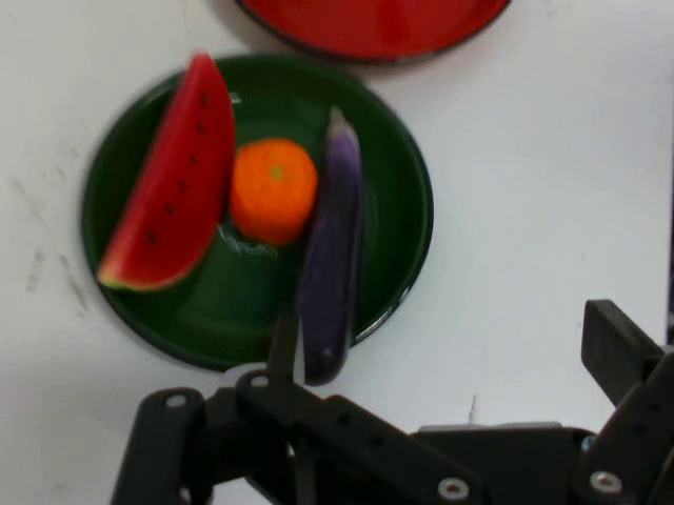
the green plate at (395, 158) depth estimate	16.9 in
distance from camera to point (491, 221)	17.6 in
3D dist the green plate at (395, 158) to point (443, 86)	3.4 in
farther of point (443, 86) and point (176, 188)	point (443, 86)
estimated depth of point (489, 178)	18.0 in
